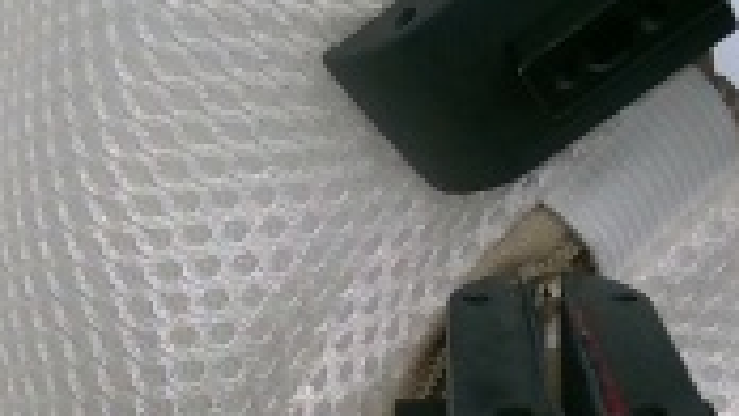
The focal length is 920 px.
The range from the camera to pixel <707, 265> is 0.15 meters.
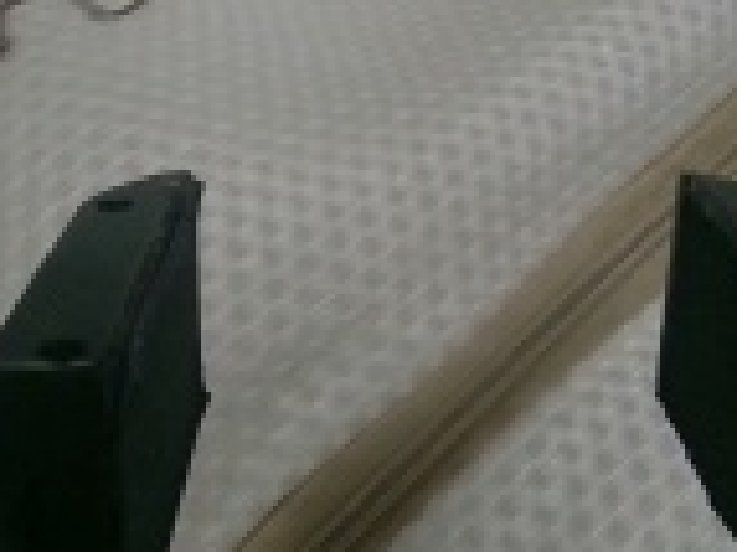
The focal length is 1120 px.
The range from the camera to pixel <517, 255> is 0.17 meters.
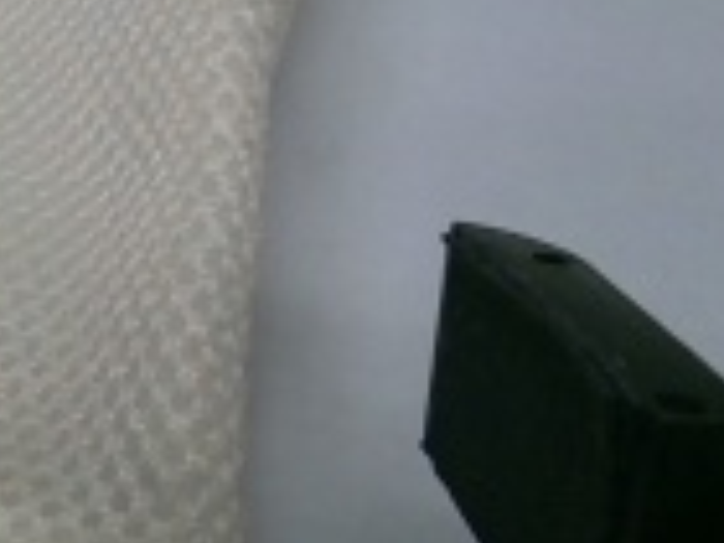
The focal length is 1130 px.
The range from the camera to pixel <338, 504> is 0.15 meters.
